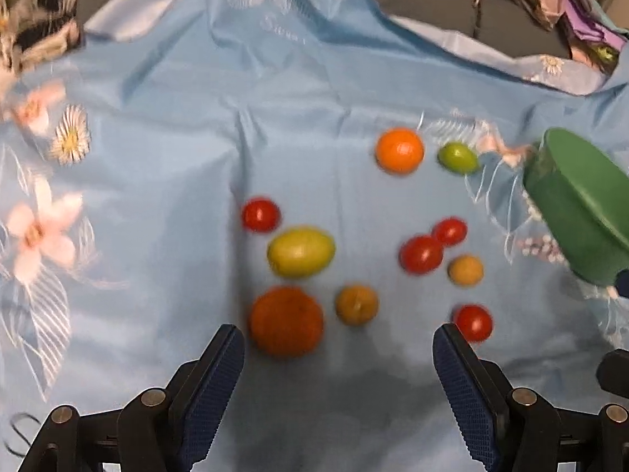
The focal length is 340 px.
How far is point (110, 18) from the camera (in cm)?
38.0
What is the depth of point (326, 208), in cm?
28.0
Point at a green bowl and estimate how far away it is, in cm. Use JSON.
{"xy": [604, 226], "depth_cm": 24.1}
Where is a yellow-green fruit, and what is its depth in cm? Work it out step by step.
Pixel: (301, 251)
Endpoints: (270, 267), (330, 237)
Size in pixels = sqrt((330 - 270)^2 + (267 - 237)^2) = 67 px
Actual size: about 4.5 cm
Depth = focal length * actual size / size in pixels = 340 * 4.5 / 67 = 22.8 cm
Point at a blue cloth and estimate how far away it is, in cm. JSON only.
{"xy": [91, 253], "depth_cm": 19.9}
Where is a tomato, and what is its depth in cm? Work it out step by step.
Pixel: (422, 253)
Endpoints: (400, 265), (441, 244)
Size in pixels = sqrt((441 - 400)^2 + (265 - 244)^2) = 46 px
Actual size: about 3.4 cm
Depth = focal length * actual size / size in pixels = 340 * 3.4 / 46 = 25.1 cm
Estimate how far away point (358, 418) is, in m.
0.180
